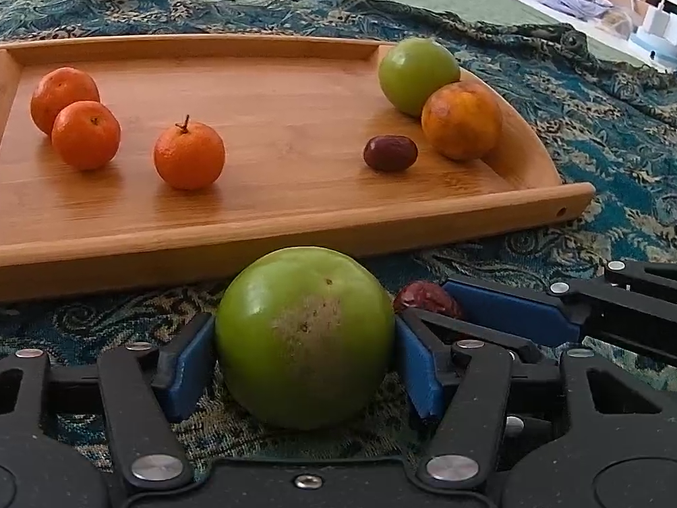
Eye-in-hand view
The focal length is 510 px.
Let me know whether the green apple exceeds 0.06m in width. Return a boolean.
false
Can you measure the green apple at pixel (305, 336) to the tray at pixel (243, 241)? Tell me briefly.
0.074m
